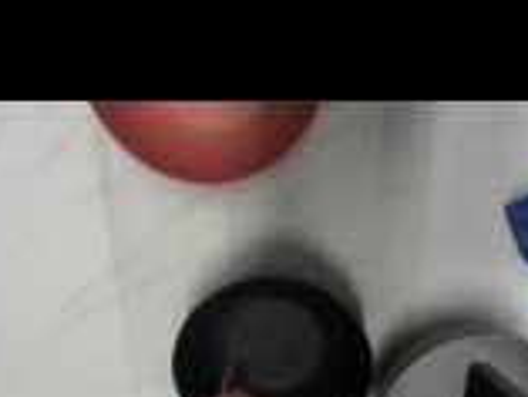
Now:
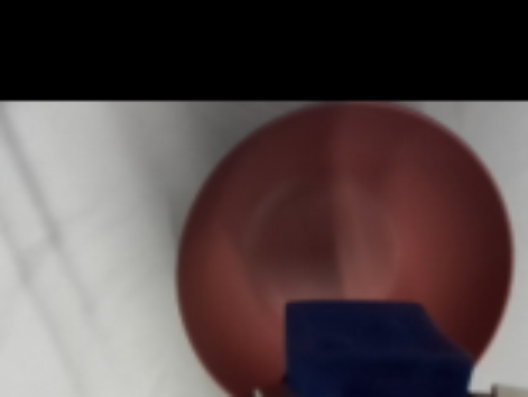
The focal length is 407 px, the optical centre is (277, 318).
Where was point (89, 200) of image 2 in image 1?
out of view
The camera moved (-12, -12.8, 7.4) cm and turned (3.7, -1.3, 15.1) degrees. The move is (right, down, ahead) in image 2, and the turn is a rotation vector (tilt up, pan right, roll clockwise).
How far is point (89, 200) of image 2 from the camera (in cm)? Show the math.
Match in image 1: out of view, so can't triangulate
Depth by eye ≈ 24.7 cm
